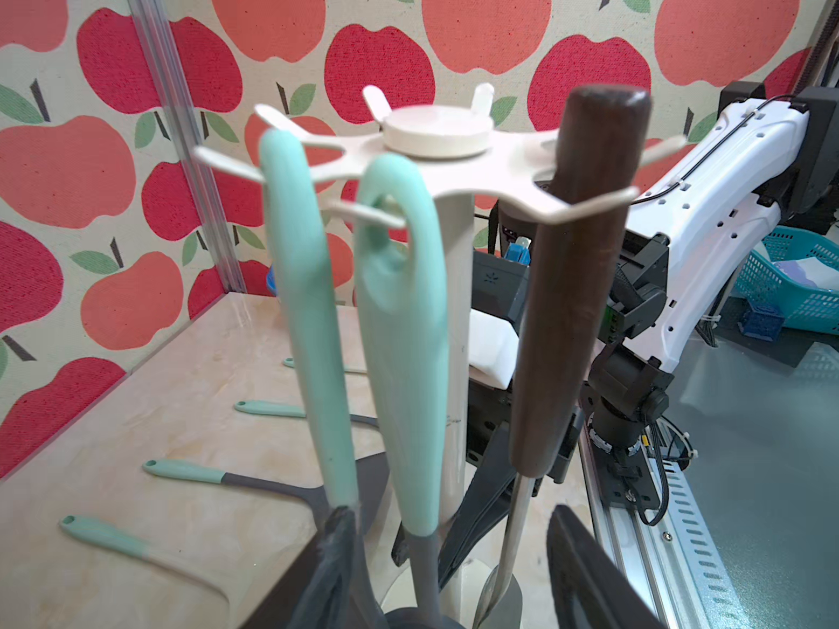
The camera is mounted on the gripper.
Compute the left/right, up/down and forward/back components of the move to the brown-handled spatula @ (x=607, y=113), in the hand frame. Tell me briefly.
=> Move the gripper 1.2 inches to the right, 3.5 inches up and 0.6 inches forward.
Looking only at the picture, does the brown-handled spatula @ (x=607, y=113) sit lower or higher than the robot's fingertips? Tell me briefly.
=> The brown-handled spatula @ (x=607, y=113) is higher in the picture.
